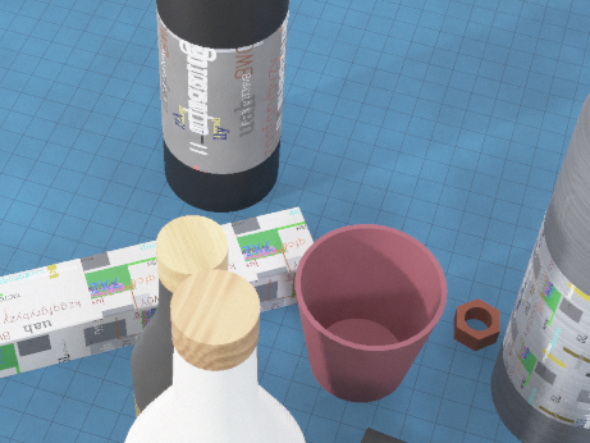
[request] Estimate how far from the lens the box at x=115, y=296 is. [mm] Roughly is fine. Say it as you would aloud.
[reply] Seven hundred forty-one millimetres.
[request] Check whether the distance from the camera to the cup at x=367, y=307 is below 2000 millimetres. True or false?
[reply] True.
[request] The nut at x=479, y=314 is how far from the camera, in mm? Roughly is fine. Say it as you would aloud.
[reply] Seven hundred eighty-four millimetres.
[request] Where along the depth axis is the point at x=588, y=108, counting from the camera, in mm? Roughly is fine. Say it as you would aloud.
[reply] Five hundred seventy-seven millimetres.
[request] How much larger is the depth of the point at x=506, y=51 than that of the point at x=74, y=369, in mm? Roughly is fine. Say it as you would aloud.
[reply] One hundred seventy-five millimetres.
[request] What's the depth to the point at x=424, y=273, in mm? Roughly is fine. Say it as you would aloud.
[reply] Seven hundred twenty-seven millimetres.
